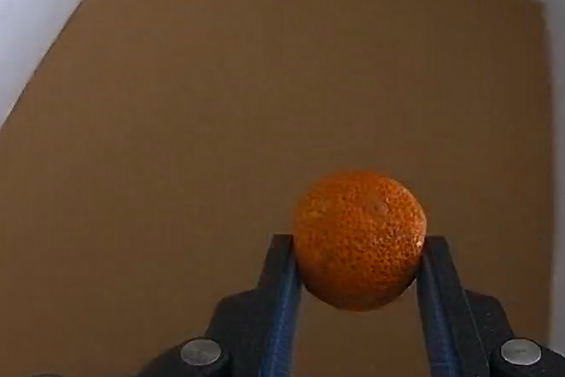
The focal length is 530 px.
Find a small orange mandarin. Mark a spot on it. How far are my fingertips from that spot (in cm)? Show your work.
Where the fingertips would meet: pixel (354, 253), depth ~ 13.1 cm
Small orange mandarin: pixel (359, 231), depth ~ 11.4 cm
Ahead = object depth - fingertip depth = 11.4 - 13.1 = -1.7 cm
Right of the fingertips ~ 0.1 cm
Down from the fingertips ~ -1.0 cm
Total distance = sqrt(ahead**2 + right**2 + down**2) = sqrt((-1.7)**2 + 0.1**2 + (-1.0)**2) = 2.0 cm
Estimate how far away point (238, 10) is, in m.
0.296
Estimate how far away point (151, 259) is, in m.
0.209
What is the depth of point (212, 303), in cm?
20.8
